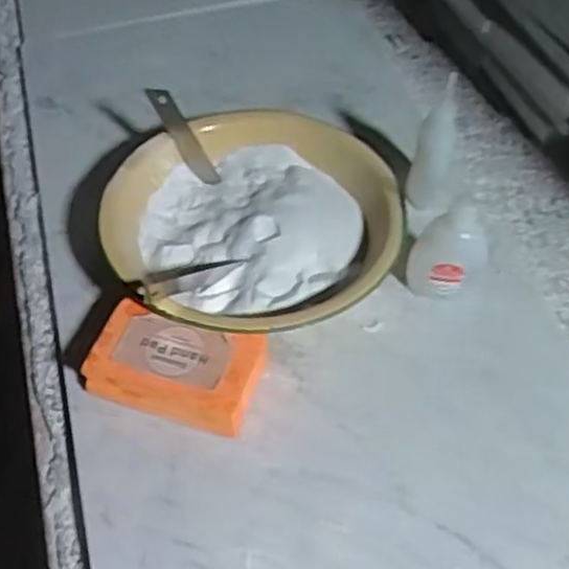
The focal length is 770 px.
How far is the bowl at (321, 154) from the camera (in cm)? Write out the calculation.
Edge pixels: (99, 221), (403, 221)
True size ≈ 20.1 cm
Size in the image = 403 - 99 = 304 px
Distance from the camera = focal length × true size / size in the image = 770 × 20.1 / 304 = 50.9 cm
